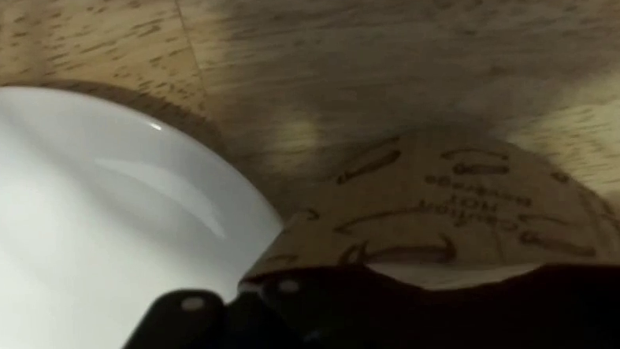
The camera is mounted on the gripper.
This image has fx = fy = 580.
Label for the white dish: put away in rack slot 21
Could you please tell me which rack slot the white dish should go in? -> Slot 21
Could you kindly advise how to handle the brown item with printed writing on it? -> Grip it gently so that it doesn't get crushed or bent.
The white plate at (21,264) is how far from the camera, in m? A rough figure will do. -> ~0.21 meters.
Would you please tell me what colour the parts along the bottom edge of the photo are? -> Black
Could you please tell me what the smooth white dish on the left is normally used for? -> Serving food
